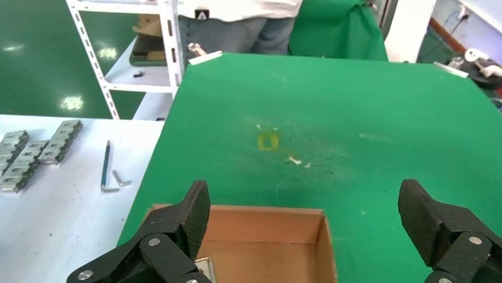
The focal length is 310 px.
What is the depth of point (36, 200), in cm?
49.8
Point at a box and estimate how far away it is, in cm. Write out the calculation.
Location: (267, 247)
Endpoints: (213, 264), (334, 258)
Span in the image = sqrt((334 - 213)**2 + (264 - 258)**2) = 121 px
True span ~ 13.0 cm
Distance = focal length * true span / span in the image = 310 * 13.0 / 121 = 33.3 cm
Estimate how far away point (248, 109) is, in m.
0.53
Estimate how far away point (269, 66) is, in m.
0.64
